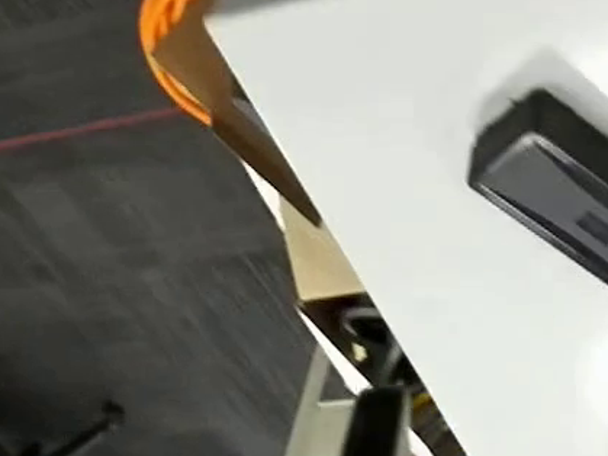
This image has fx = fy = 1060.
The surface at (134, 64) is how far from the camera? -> 181.7cm
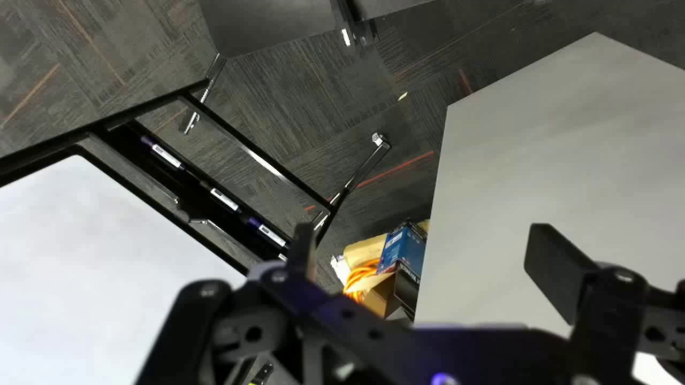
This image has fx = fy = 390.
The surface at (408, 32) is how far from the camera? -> 126.3cm
